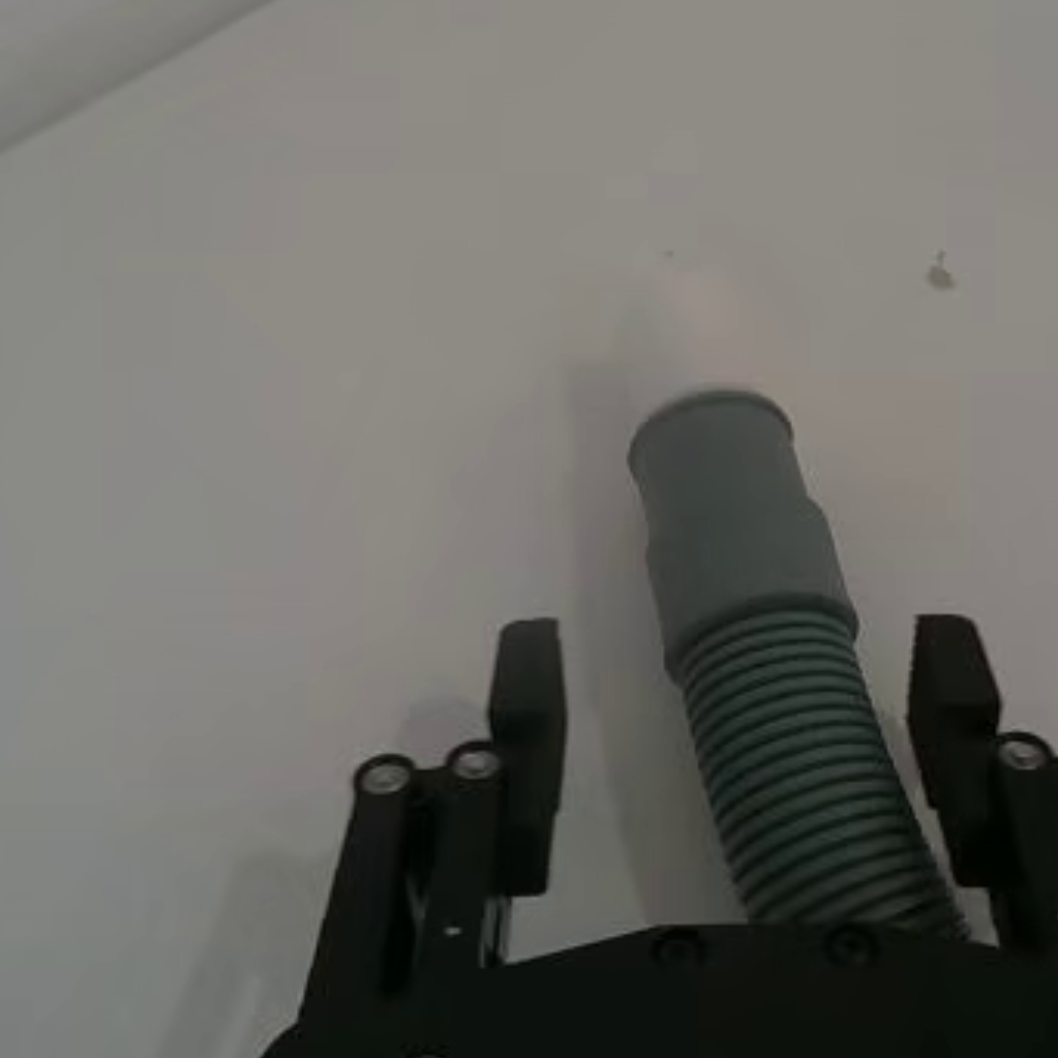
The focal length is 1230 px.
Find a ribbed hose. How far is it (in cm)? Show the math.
Location: (817, 829)
Opposite edges: (717, 829), (891, 761)
Size in pixels = √((891 - 717)² + (829 - 761)²) = 187 px
Actual size ≈ 2.3 cm
Depth = focal length × actual size / size in pixels = 1230 × 2.3 / 187 = 15.1 cm
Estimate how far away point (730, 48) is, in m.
0.261
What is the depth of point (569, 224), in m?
0.225
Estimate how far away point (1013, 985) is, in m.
0.103
